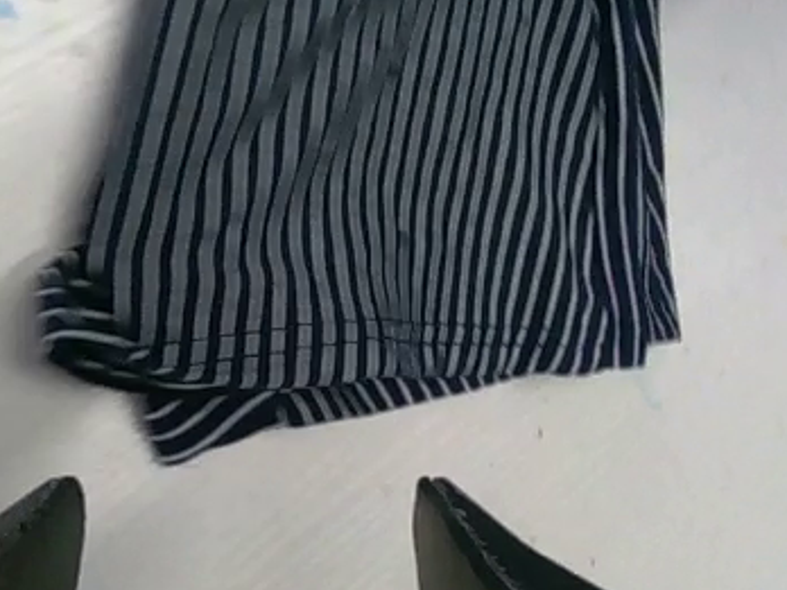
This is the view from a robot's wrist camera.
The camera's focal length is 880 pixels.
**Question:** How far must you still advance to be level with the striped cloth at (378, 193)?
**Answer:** about 11.3 centimetres

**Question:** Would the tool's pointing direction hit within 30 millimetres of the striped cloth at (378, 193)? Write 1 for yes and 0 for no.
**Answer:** 0

